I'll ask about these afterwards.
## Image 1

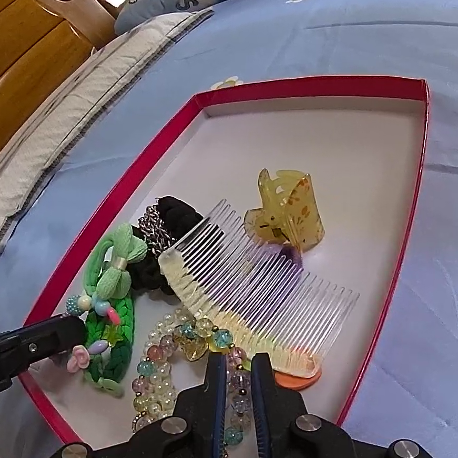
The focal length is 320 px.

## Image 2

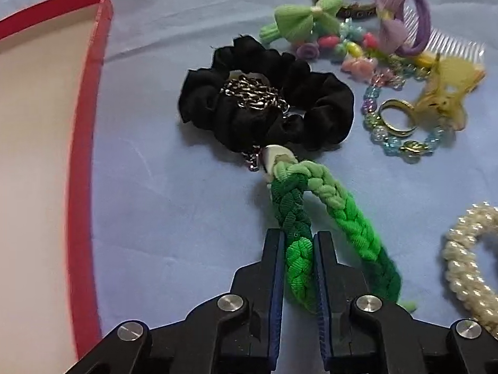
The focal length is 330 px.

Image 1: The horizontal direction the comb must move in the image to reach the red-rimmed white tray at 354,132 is right.
